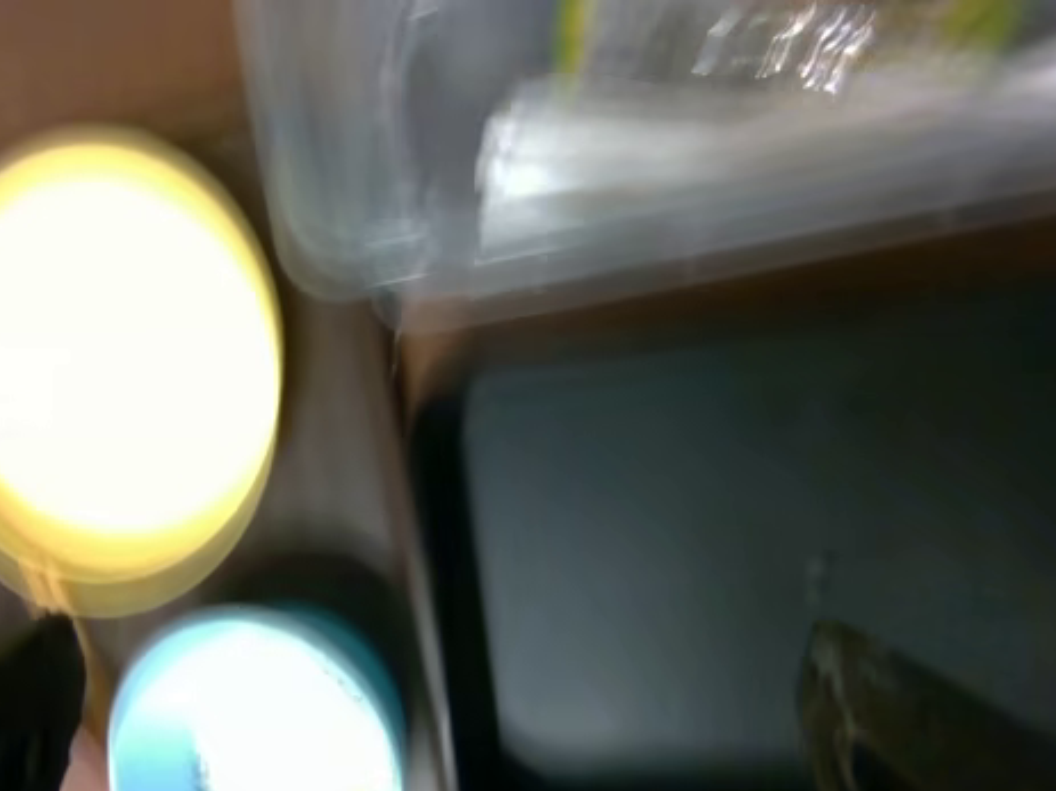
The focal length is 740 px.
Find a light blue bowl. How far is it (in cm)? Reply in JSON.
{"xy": [258, 710], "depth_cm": 31.6}
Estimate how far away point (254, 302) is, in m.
0.302
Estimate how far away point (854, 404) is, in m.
0.257
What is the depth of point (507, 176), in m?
0.260
